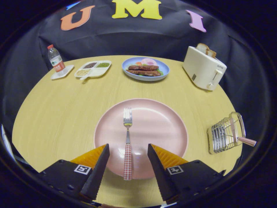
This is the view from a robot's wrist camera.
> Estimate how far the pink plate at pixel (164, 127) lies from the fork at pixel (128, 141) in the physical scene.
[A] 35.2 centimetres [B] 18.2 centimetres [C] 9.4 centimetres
[C]
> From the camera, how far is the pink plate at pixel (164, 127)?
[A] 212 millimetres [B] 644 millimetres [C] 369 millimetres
[A]
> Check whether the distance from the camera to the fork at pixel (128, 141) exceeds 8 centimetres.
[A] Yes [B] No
[A]
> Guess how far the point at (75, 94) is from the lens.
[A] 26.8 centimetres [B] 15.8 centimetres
[A]
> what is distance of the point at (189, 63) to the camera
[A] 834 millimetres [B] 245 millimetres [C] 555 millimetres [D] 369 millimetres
[D]
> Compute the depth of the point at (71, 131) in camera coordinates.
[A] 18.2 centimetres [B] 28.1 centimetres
[A]
